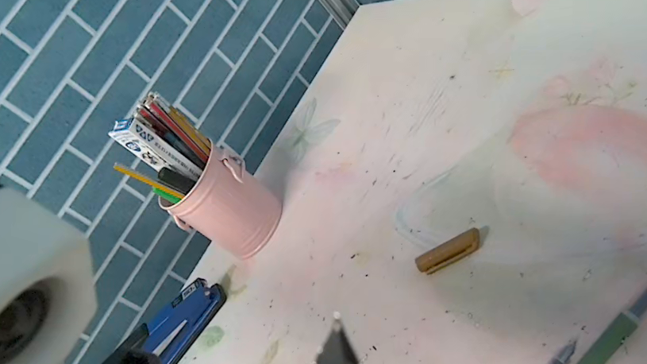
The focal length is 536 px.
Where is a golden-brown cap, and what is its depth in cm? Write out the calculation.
Position in the image: (446, 250)
Endpoints: (418, 269), (481, 235)
Apparent size = sqrt((481 - 418)**2 + (269 - 235)**2) = 72 px
True size ~ 5.8 cm
Distance = focal length * true size / apparent size = 536 * 5.8 / 72 = 43.2 cm
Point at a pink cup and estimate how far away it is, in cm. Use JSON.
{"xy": [230, 215], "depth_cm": 61.4}
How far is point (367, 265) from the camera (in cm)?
51.4
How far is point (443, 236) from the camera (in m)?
0.469
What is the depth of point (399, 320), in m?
0.456
